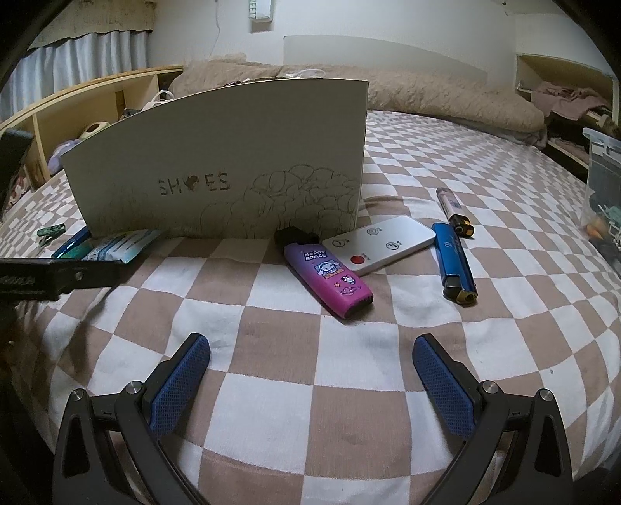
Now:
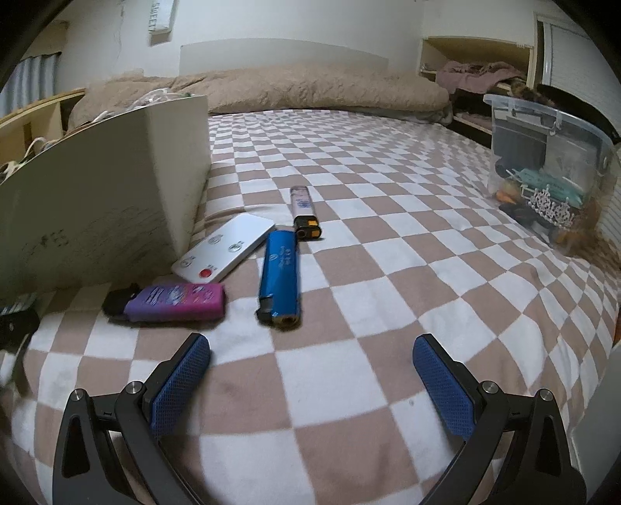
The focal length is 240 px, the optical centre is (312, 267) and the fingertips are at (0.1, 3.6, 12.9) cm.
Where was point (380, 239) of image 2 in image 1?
[513, 247]
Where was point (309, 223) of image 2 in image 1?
[465, 223]
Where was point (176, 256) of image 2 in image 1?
[350, 226]
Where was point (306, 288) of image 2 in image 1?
[473, 275]
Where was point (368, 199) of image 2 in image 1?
[497, 212]
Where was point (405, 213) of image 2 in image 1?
[526, 230]
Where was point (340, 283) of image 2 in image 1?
[496, 276]
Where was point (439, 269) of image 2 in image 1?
[555, 281]
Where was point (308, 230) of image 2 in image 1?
[464, 228]
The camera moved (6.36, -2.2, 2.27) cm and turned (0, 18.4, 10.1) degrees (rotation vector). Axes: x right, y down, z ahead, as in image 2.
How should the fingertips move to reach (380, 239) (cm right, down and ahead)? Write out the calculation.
In image 1: (513, 247)
Lens distortion: too large to triangulate
Estimated depth ≈ 18.8 cm
Right of the camera ≈ 5.5 cm
Down from the camera ≈ -2.3 cm
From the fingertips = (right, down, depth) - fingertips = (5.5, -2.3, 18.8) - (0.1, 3.6, 12.9) = (5.4, -5.9, 5.9) cm
Between the fingers? no
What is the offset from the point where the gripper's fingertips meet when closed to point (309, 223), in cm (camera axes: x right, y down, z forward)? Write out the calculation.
In image 1: (465, 223)
Lens distortion: too large to triangulate
Estimated depth ≈ 18.2 cm
Right of the camera = (x - centre x) · depth / focal length = (309 - 312) · 18.2 / 240 = -0.2 cm
Down from the camera = (y - centre y) · depth / focal length = (223 - 267) · 18.2 / 240 = -3.3 cm
From the fingertips = (right, down, depth) - fingertips = (-0.2, -3.3, 18.2) - (0.1, 3.6, 12.9) = (-0.3, -6.9, 5.3) cm
Between the fingers? no
